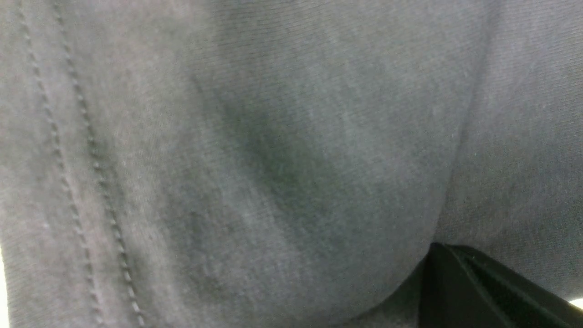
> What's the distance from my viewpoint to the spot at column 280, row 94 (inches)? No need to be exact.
4 in
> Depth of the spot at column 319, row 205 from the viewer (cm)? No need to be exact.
10 cm
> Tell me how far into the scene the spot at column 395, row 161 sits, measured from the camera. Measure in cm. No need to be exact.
11 cm
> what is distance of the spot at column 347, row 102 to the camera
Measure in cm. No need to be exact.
11 cm
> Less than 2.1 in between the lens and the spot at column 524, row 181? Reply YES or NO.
NO
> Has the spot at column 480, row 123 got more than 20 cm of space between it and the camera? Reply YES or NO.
NO
